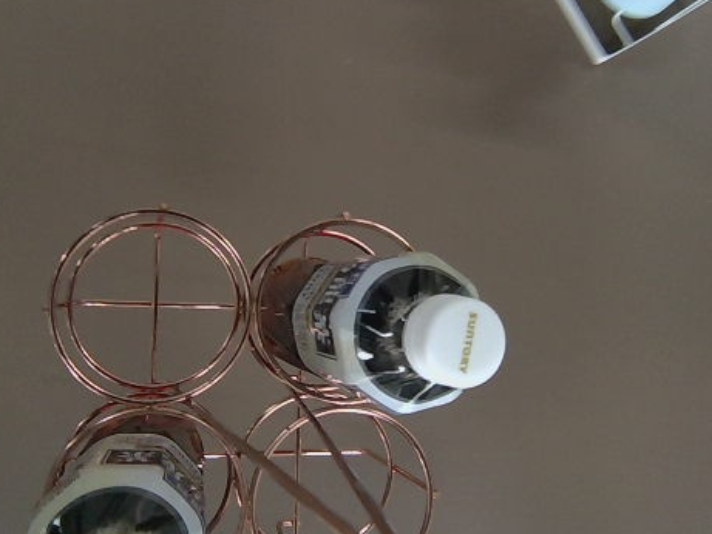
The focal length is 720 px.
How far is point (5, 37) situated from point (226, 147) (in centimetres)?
18.8

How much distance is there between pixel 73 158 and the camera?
54.8cm

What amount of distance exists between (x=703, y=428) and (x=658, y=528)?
0.092m

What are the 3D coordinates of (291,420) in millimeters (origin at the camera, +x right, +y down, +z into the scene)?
(-52, 123, 571)

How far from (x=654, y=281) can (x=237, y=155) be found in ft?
1.183

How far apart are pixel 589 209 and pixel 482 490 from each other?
24.7 cm

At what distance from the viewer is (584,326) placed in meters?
0.603

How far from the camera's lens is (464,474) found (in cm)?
58.8

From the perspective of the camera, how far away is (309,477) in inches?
22.53

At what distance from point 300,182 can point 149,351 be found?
178 mm

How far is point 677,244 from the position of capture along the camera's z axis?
615mm

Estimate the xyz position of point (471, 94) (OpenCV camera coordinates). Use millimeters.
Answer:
(95, -141, 594)

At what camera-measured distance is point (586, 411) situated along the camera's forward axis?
0.602 metres

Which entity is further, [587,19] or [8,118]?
[587,19]

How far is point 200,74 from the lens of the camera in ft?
1.847

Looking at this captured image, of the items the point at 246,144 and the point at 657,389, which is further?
the point at 657,389

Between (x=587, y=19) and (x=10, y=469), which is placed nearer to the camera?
(x=10, y=469)

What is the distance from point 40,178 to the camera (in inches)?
21.42

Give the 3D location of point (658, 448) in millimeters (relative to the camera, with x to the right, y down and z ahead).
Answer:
(252, 151, 610)

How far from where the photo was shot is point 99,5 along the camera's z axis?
553 mm

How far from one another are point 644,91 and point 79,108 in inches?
18.18
